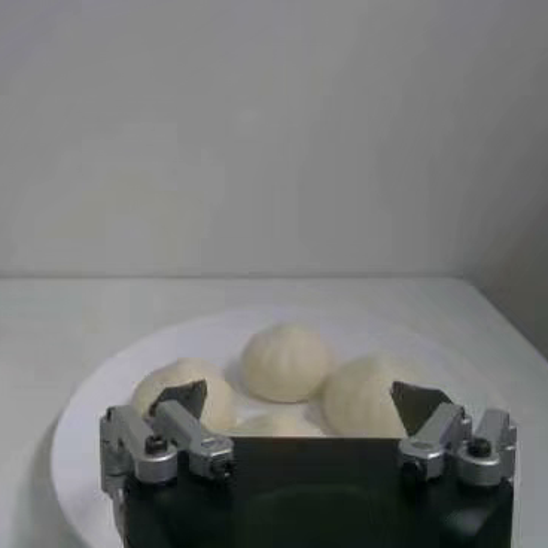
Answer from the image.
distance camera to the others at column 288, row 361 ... 0.374 m.
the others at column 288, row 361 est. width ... 0.074 m.
